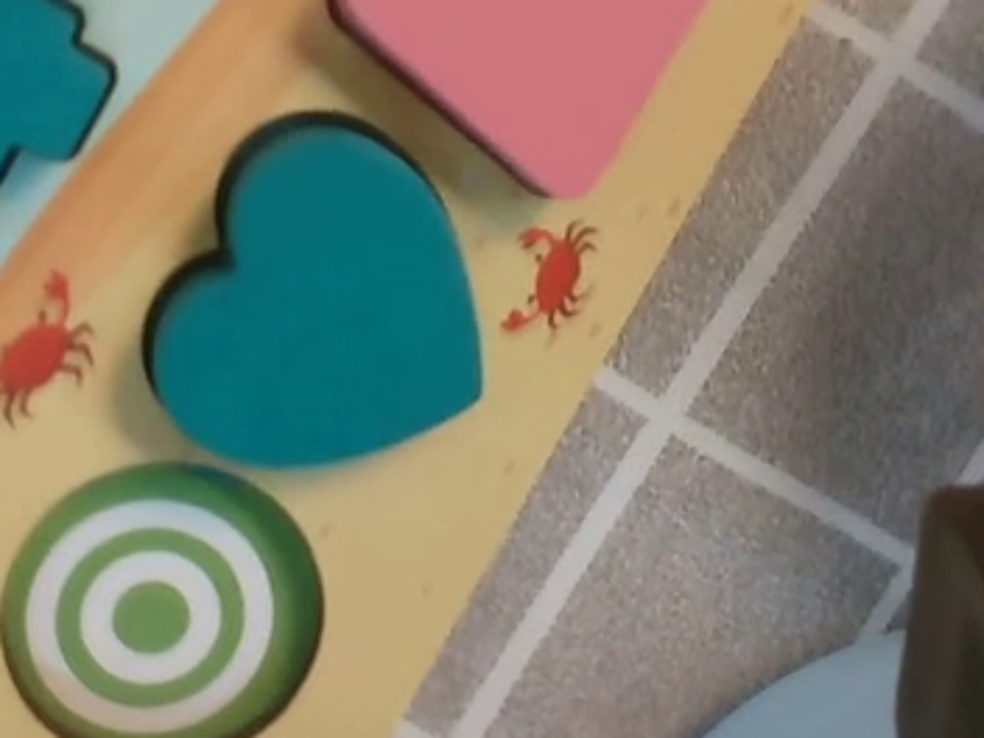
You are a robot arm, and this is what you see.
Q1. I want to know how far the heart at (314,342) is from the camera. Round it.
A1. 0.18 m

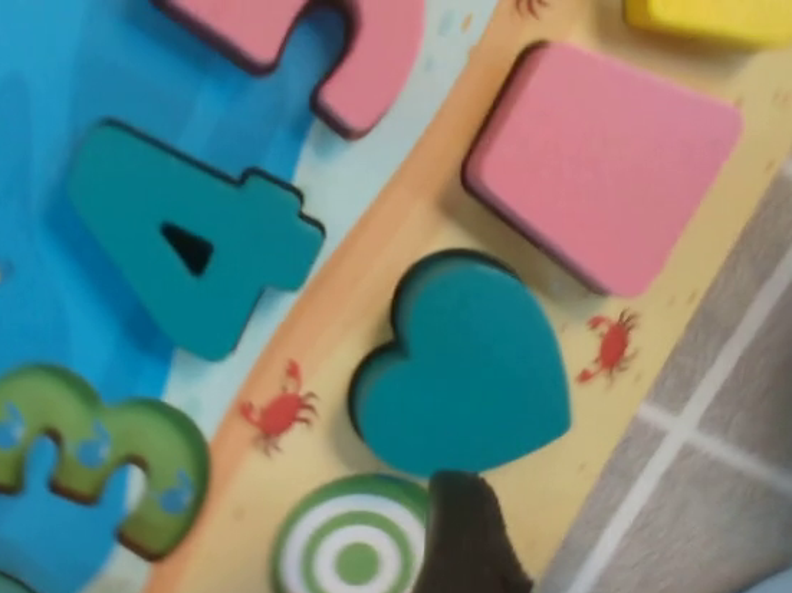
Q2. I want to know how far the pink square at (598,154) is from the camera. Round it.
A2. 0.13 m

